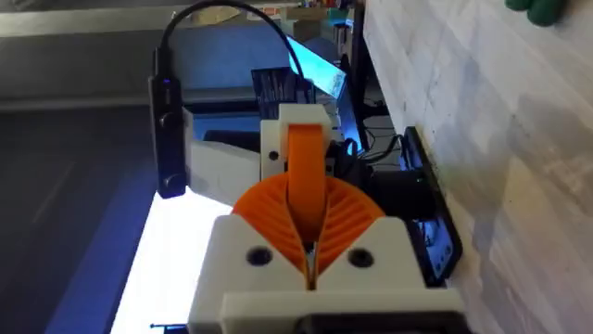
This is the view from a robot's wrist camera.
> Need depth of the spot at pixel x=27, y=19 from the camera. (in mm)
3129 millimetres
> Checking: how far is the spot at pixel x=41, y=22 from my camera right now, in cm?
311.4 centimetres
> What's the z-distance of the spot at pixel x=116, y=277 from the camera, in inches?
90.2 inches
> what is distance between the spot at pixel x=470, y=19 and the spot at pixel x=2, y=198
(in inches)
138.6 inches
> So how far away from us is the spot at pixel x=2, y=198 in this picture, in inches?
106.8 inches
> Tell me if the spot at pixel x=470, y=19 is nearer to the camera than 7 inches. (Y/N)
N
